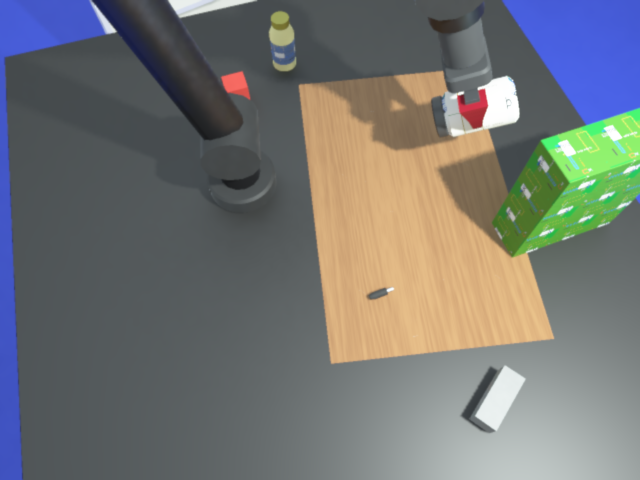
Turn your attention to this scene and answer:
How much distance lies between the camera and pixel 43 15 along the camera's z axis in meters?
2.093

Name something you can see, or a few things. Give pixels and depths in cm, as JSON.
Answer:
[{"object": "bottle", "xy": [282, 42], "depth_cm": 87.6}]

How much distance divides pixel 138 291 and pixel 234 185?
0.210m

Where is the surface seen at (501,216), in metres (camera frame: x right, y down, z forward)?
(0.267, -0.035, 0.753)

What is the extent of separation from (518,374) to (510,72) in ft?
1.808

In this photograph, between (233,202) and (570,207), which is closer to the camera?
(570,207)

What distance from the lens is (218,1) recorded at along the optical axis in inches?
66.18

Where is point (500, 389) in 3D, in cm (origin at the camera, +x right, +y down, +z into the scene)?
(22.9, 19.0, 65.1)

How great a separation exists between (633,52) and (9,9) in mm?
2486

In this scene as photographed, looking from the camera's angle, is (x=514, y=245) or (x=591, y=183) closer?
(x=591, y=183)

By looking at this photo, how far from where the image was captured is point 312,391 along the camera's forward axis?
0.684 meters

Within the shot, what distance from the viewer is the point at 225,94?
2.096 ft

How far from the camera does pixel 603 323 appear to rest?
71.7 cm

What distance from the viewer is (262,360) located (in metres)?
0.704

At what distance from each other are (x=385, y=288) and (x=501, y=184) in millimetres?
267

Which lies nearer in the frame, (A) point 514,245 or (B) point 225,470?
(B) point 225,470

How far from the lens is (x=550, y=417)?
66.4 centimetres

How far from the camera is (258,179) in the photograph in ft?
2.599
